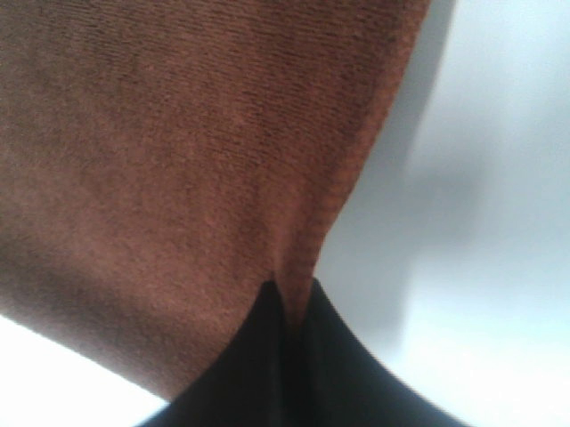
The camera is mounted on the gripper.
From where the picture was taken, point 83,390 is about 23 centimetres away.
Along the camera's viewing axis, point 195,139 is 14 centimetres out.
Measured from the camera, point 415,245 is 13 centimetres away.
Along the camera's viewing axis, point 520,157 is 11 centimetres out.
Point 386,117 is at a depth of 12 centimetres.
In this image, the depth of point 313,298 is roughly 10 centimetres.
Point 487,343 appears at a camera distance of 13 centimetres.
